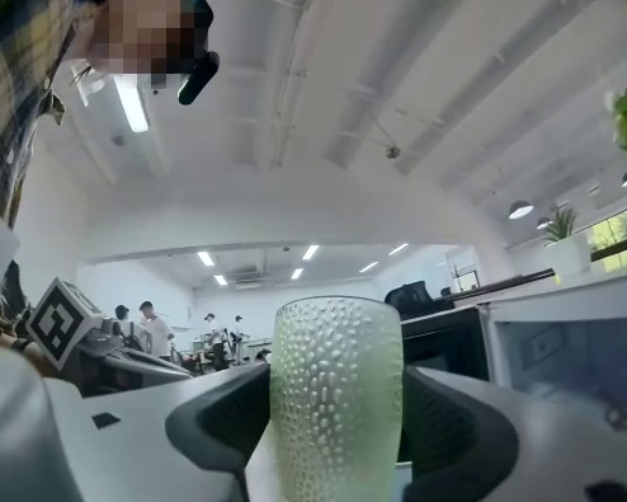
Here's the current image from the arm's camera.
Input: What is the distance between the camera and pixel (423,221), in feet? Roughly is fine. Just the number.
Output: 12
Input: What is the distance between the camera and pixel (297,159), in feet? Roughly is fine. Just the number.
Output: 11
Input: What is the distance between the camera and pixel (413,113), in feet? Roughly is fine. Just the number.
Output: 8
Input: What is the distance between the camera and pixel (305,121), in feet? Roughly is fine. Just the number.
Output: 8
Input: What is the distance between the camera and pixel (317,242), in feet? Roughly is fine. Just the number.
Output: 10
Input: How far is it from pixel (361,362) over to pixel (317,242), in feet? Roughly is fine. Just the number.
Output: 10
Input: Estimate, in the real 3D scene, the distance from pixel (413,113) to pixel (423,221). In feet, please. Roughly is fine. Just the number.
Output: 7
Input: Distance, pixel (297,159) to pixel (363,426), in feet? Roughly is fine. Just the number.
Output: 12
